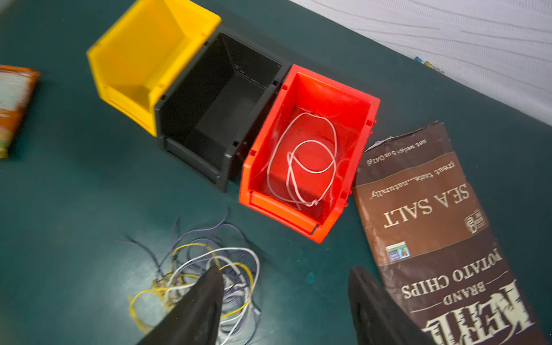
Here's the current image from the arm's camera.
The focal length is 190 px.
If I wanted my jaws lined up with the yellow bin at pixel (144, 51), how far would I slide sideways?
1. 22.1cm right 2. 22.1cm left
2
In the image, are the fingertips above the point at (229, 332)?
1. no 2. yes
2
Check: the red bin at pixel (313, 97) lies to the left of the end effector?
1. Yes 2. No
2
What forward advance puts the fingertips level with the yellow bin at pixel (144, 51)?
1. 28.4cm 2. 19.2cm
1
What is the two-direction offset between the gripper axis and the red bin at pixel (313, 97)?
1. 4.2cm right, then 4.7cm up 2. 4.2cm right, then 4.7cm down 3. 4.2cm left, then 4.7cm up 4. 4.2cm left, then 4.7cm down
1
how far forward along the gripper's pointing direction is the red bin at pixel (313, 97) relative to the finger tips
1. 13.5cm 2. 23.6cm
2
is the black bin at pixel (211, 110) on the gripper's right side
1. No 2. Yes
1
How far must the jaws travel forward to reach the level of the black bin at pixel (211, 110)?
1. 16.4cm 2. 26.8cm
2
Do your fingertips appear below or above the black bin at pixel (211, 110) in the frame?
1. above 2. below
2
